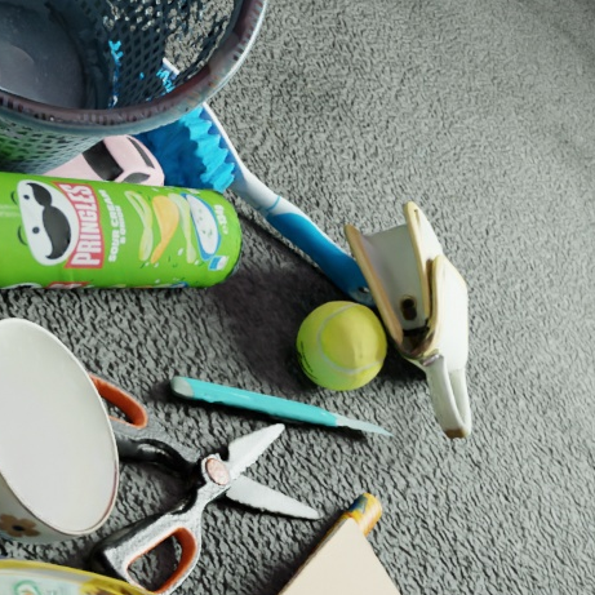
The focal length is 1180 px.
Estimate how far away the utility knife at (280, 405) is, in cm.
81.5
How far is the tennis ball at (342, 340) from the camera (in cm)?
86.0
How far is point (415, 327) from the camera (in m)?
0.880
